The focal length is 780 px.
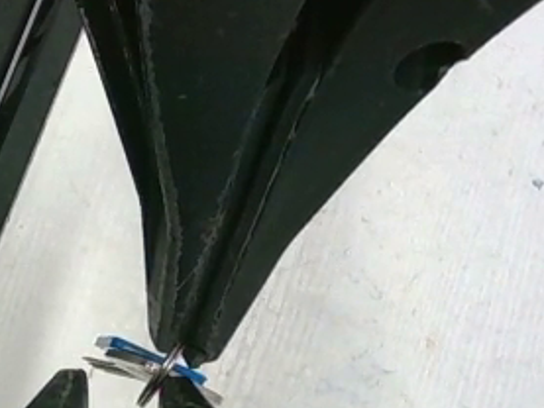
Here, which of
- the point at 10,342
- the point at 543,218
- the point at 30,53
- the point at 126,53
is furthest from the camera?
the point at 543,218

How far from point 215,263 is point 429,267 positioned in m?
0.249

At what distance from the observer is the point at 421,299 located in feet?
1.176

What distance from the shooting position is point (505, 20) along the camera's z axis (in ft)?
0.307

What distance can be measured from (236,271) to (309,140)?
1.19 inches

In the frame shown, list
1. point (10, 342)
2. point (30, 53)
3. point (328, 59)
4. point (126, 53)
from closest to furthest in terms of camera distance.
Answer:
point (328, 59)
point (126, 53)
point (10, 342)
point (30, 53)

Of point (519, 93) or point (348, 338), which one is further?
point (519, 93)

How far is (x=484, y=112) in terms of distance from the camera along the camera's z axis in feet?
1.278

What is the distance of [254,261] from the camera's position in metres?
0.128

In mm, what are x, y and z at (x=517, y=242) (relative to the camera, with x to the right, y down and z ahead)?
(110, 19, 378)

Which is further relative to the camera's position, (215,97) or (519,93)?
(519,93)

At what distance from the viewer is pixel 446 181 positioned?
14.79 inches

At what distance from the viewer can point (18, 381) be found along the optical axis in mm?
302

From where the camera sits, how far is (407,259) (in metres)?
0.361

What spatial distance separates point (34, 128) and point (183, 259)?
0.229 m

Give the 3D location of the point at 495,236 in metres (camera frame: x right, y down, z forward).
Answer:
(0.100, 0.016, 0.376)

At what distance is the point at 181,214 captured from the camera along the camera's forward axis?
11.6 centimetres

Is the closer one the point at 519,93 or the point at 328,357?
the point at 328,357

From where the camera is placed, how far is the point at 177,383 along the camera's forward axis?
0.448ft

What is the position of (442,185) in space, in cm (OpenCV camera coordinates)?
(7.6, -0.7, 37.5)

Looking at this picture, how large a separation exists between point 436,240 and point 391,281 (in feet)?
0.097

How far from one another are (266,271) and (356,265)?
227mm

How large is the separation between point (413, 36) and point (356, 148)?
2.1 cm
